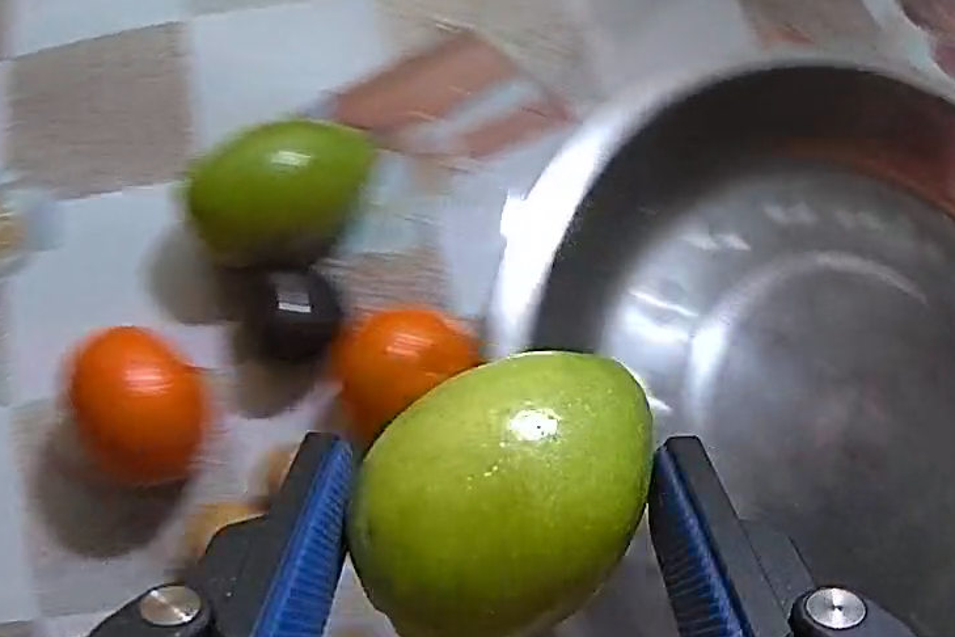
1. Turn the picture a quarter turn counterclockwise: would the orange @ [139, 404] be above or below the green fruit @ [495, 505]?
Below.
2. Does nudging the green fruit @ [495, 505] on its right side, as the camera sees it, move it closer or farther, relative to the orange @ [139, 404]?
Closer.
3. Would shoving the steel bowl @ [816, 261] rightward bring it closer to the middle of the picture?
No.
